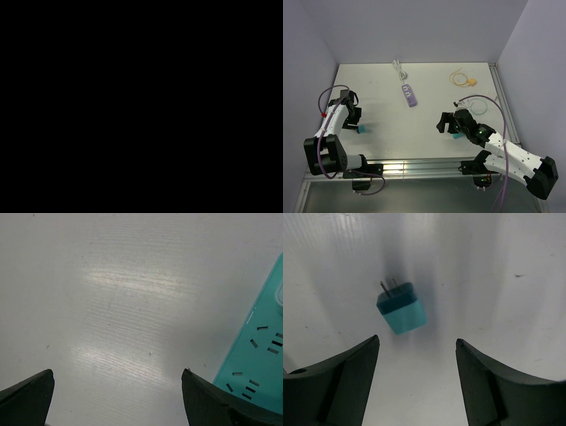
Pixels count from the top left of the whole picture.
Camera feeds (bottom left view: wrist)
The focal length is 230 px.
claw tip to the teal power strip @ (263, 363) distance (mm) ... 120
